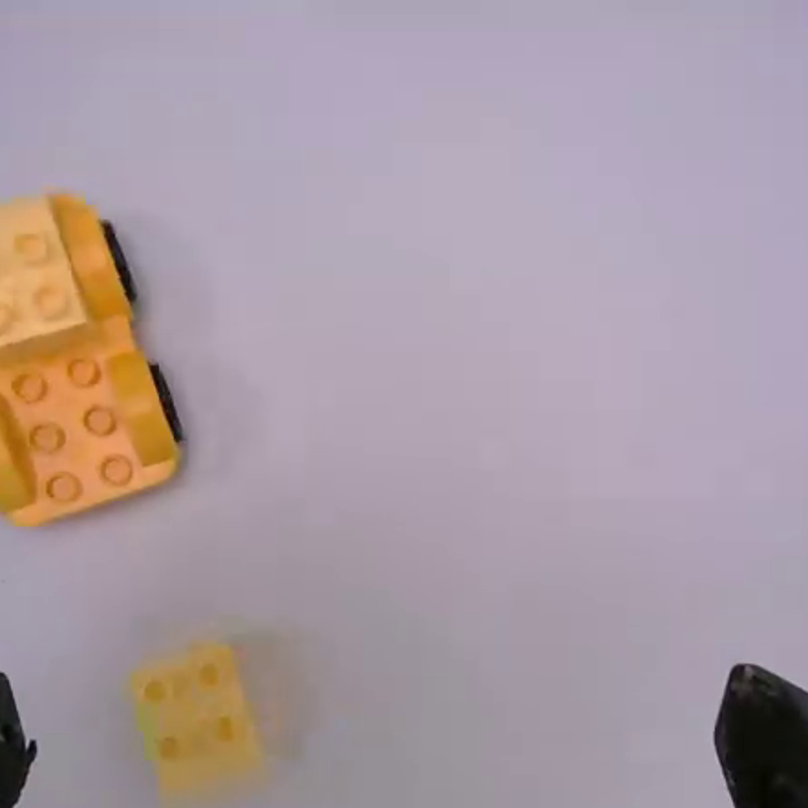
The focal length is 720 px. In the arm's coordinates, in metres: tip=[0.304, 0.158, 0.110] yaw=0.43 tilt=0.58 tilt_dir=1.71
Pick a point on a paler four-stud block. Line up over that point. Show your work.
Paler four-stud block: pixel (13, 276)
Where the gripper would land: (292, 598)
Gap right in the image ≈ -0.079 m
Gap up in the image ≈ 0.094 m
Image right, in the arm's axes = (cos(yaw), sin(yaw)) = (cos(0.43), sin(0.43)) = (0.909, 0.417)
Image up, in the arm's axes = (-sin(yaw), cos(yaw)) = (-0.417, 0.909)
Move = gap right × image right + gap up × image up = -0.079 × (0.909, 0.417) + 0.094 × (-0.417, 0.909) = (-0.111, 0.053) m
Goal = tip + move = (0.304, 0.158) + (-0.111, 0.053) = (0.193, 0.211) m
Length of the move = √((-0.111)² + 0.053²) = 0.123 m
Lined up before the move (within 0.02 m)? 0.123 ≥ 0.02, so no
